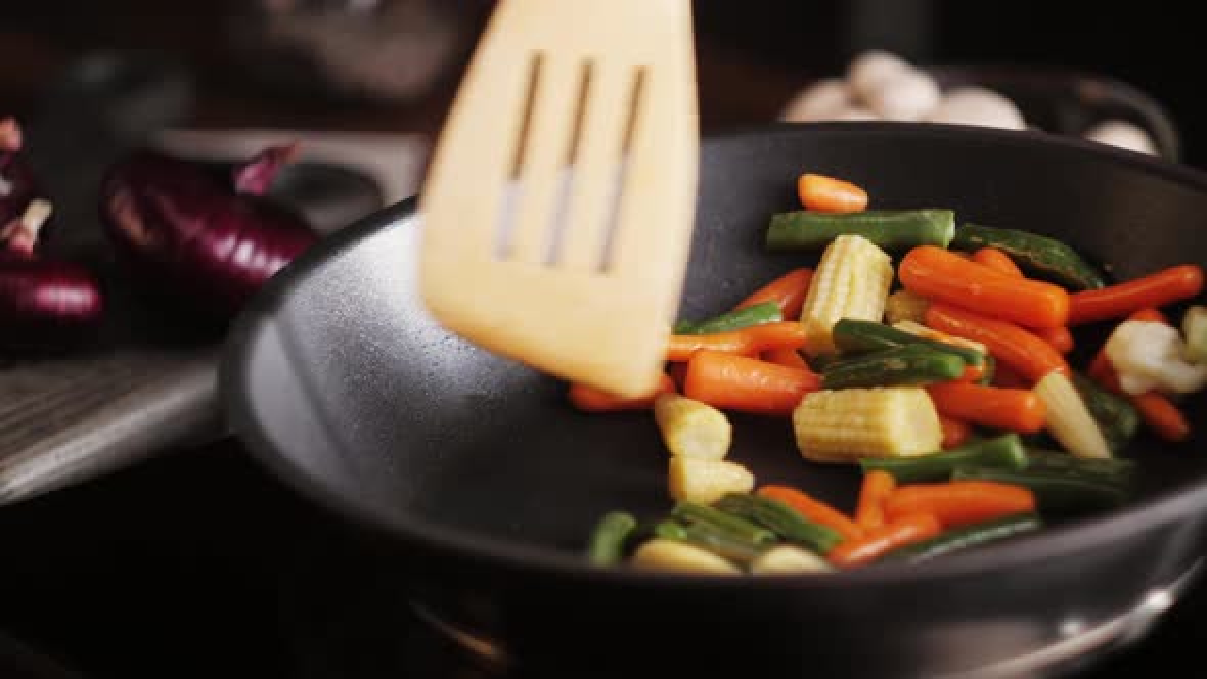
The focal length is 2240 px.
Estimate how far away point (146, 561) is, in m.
0.671
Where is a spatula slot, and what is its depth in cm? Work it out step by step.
Pixel: (622, 168)
Opposite edges: (604, 273), (643, 66)
Apparent span = √((643 − 604)² + (273 − 66)²) = 211 px
Real span ≈ 5.9 cm
Depth = focal length × real span ÷ apparent span = 2240 × 5.9 ÷ 211 = 62.6 cm
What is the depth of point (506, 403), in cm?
72.6
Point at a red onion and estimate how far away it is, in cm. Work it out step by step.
Pixel: (201, 225)
Opposite edges: (101, 207), (307, 246)
Apparent span = √((307 − 101)² + (246 − 207)²) = 210 px
Real span ≈ 7.5 cm
Depth = focal length × real span ÷ apparent span = 2240 × 7.5 ÷ 210 = 80.0 cm
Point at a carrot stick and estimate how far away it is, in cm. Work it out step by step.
Pixel: (982, 289)
Opposite edges: (901, 264), (1066, 313)
Apparent span = √((1066 − 901)² + (313 − 264)²) = 172 px
Real span ≈ 5.5 cm
Depth = focal length × real span ÷ apparent span = 2240 × 5.5 ÷ 172 = 71.6 cm
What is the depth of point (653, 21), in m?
0.601
